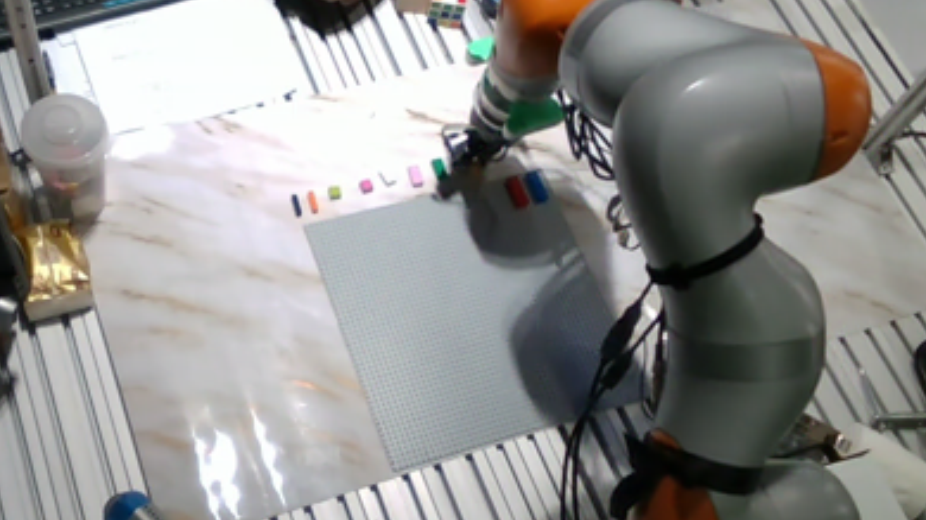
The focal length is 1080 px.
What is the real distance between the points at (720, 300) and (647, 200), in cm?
10.7
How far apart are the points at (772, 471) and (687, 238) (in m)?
0.259
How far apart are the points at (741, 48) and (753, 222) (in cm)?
14.8
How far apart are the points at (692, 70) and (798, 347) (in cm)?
25.4
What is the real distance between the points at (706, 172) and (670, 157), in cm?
3.1
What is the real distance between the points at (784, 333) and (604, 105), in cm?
28.8
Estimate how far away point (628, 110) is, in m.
0.908
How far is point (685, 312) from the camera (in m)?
0.948
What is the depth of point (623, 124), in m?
0.909
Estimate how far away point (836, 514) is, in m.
0.991
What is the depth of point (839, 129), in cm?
88.2
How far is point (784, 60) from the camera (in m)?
0.879
